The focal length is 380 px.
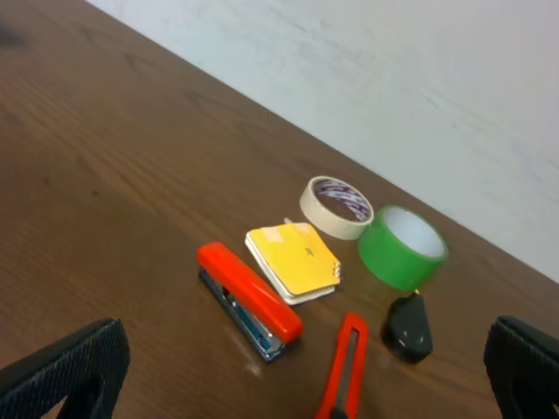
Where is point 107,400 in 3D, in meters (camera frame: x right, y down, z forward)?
(-0.040, 0.044, 0.090)

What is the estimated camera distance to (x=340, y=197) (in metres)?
0.491

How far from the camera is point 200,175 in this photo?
1.382 feet

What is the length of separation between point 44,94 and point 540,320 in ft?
2.144

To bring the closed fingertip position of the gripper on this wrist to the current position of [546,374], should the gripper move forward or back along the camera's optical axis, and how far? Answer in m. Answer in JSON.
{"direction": "back", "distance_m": 0.028}

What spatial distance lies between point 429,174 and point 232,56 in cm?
37.2

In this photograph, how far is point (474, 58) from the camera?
49.0 centimetres

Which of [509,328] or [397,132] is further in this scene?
[397,132]

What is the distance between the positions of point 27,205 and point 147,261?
0.100 metres

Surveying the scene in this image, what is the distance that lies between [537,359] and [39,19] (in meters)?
0.690

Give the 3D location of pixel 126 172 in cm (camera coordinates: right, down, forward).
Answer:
(-14.8, -3.6, 37.7)

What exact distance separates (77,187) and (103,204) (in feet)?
0.089

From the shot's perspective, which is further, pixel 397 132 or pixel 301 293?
pixel 397 132

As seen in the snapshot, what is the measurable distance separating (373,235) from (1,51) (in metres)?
0.473

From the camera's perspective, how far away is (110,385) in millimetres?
91

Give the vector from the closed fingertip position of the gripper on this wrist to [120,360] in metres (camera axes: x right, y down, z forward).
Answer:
(-0.045, 0.003, 0.002)

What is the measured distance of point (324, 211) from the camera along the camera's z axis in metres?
0.422

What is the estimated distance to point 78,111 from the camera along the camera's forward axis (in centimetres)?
42.4

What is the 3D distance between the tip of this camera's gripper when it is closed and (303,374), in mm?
206

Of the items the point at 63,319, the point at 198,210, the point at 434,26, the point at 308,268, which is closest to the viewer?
the point at 63,319

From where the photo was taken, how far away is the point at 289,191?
0.468 meters

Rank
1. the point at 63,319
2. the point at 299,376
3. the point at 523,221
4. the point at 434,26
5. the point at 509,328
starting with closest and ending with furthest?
the point at 509,328, the point at 63,319, the point at 299,376, the point at 434,26, the point at 523,221

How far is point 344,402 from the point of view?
0.271m

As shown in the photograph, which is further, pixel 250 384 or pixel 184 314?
pixel 184 314

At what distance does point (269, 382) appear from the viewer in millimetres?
266

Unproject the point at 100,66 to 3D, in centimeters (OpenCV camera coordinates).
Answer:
(-23.9, -19.2, 52.0)

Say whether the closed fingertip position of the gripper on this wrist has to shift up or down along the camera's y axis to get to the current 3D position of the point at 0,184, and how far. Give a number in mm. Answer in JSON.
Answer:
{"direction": "up", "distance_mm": 54}
